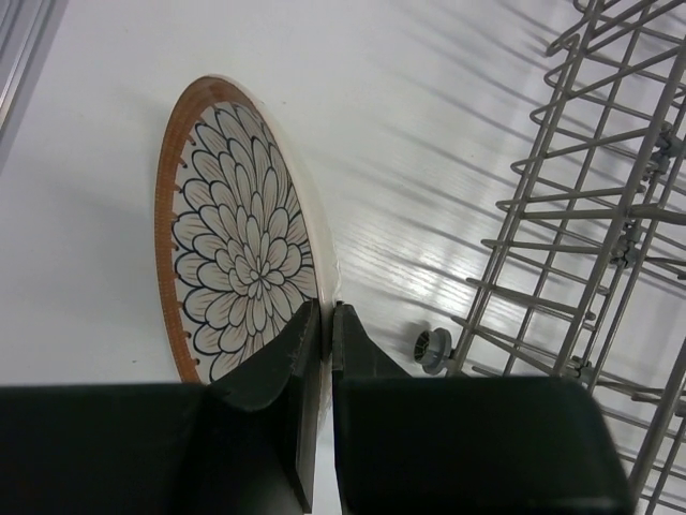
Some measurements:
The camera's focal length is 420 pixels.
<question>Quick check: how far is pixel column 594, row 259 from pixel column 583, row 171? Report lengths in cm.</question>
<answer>7.5 cm</answer>
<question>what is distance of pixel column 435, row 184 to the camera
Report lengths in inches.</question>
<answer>Maybe 13.0 in.</answer>
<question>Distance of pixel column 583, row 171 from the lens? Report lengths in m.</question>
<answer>0.319 m from the camera.</answer>
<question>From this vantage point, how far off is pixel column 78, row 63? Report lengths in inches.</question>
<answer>Roughly 11.4 in from the viewpoint.</answer>
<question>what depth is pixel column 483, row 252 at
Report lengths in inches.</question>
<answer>Around 13.4 in.</answer>
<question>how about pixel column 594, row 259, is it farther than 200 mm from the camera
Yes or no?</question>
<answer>yes</answer>
